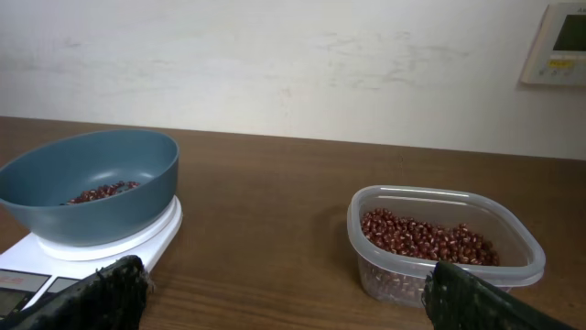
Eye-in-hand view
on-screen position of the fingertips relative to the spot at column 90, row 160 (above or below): Below.
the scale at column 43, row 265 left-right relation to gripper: Left.
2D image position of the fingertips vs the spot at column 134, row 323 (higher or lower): Higher.
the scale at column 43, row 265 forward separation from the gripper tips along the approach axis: 6 inches.
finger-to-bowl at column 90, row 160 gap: 15 inches.
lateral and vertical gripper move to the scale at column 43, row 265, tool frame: Left by 10 inches, down by 5 inches.
